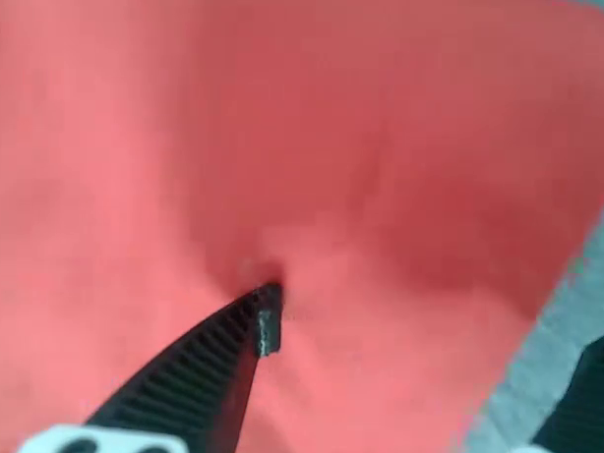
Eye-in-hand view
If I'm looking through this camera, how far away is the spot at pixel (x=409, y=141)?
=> roughly 11.5cm
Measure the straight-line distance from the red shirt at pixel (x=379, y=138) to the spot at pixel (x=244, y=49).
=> roughly 4.0cm
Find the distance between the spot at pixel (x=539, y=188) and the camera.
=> roughly 11.6cm
